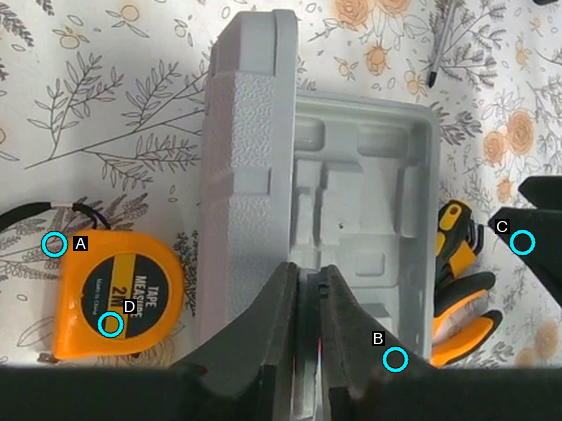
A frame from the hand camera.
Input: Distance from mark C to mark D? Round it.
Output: 8 inches
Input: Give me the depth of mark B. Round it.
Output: 3 inches
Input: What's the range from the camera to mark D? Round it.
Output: 9 inches
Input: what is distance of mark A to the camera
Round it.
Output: 10 inches
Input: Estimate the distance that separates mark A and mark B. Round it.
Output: 8 inches
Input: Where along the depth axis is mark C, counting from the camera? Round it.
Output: 10 inches
